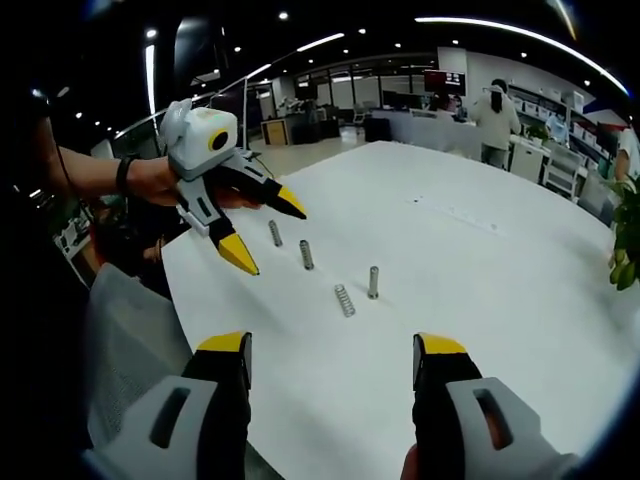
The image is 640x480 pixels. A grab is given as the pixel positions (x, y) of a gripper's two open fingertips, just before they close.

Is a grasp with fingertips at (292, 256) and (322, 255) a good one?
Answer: Yes

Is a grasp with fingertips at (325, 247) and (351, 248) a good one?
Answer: No

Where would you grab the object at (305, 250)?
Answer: [[295, 254], [319, 256]]

